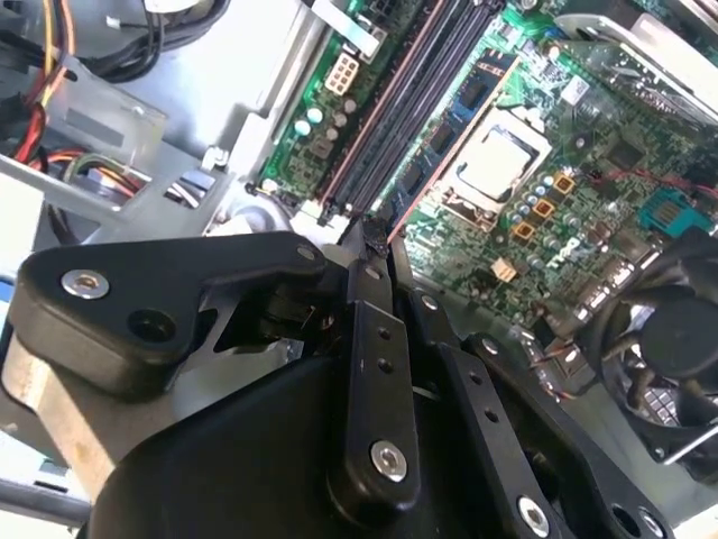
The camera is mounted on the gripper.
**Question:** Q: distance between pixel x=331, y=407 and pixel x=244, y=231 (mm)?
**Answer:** 202 mm.

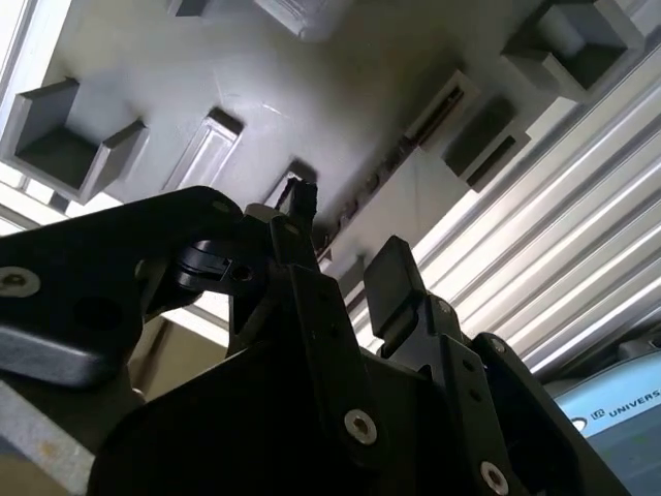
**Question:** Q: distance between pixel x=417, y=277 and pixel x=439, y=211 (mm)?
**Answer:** 114 mm.

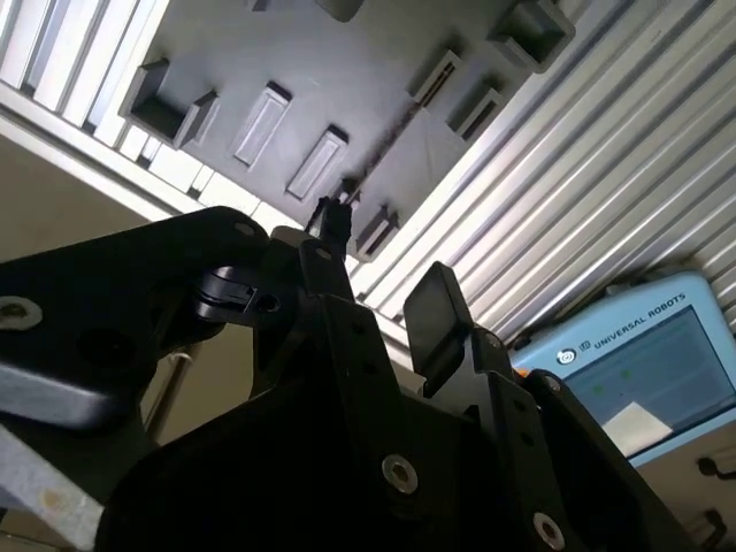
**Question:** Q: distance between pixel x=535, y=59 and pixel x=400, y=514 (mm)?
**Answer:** 280 mm.

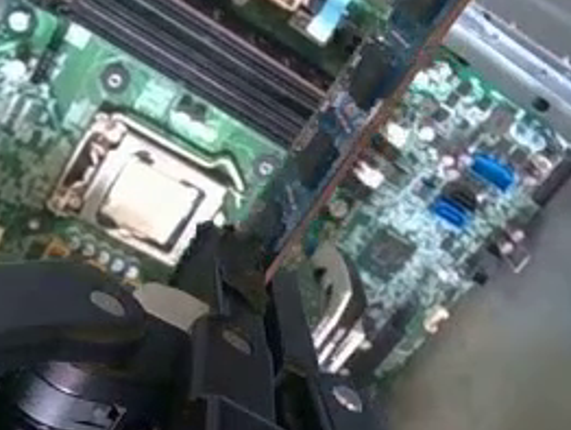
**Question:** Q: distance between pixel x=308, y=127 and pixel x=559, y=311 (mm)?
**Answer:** 238 mm.

